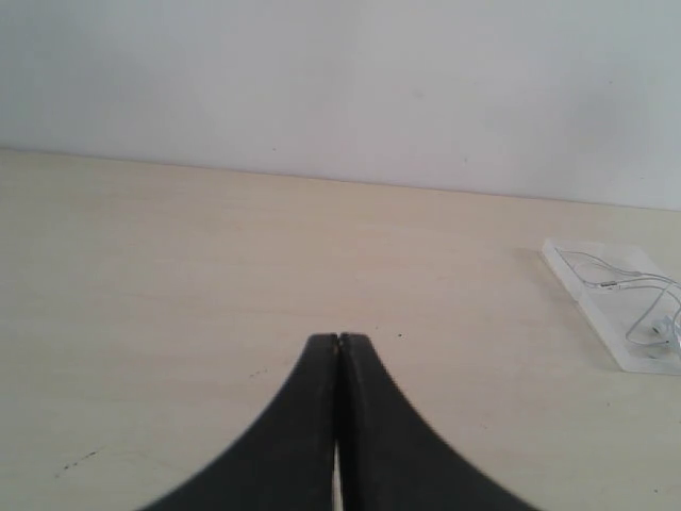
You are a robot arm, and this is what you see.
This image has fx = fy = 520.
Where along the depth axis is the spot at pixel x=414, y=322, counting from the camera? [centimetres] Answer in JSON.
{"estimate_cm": 45.9}
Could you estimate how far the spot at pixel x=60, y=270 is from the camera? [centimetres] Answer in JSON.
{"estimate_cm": 45.9}
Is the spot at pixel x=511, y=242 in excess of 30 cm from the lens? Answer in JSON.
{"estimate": true}
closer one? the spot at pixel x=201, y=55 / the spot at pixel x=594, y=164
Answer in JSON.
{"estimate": "spot at pixel x=201, y=55"}
